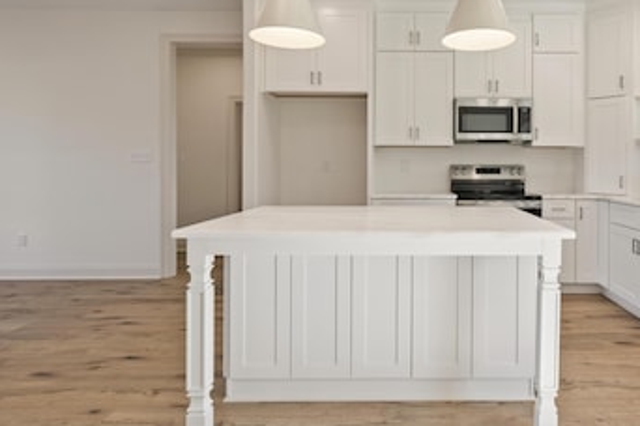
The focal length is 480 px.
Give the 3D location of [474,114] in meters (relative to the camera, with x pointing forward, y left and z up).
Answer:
(4.05, -1.41, 0.89)

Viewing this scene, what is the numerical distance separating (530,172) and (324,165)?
2.09 m

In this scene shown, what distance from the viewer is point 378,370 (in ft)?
7.70

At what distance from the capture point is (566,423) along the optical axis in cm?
201

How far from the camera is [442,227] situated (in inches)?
76.3

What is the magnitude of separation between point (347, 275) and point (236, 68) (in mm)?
4841

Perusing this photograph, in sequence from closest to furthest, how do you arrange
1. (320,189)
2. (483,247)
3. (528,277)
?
1. (483,247)
2. (528,277)
3. (320,189)

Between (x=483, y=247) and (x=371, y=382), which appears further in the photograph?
(x=371, y=382)

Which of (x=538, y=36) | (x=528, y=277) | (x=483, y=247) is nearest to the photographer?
(x=483, y=247)

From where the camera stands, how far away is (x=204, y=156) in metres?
6.75

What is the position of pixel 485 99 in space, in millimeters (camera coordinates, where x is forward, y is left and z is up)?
(4026, -1519, 1028)

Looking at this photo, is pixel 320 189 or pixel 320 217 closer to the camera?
pixel 320 217

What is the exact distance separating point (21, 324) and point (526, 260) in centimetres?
355

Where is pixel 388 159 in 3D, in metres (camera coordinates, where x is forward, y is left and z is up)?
(4.60, -0.71, 0.53)

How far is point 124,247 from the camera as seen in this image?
206 inches

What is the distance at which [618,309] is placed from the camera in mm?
3448

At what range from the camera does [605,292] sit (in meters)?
3.81

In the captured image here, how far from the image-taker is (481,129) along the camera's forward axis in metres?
4.05

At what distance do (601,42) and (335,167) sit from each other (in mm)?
2826

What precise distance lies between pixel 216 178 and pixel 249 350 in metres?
4.56

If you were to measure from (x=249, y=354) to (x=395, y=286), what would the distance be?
750 mm

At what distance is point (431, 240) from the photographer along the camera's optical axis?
182 centimetres

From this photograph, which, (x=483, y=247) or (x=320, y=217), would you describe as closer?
(x=483, y=247)
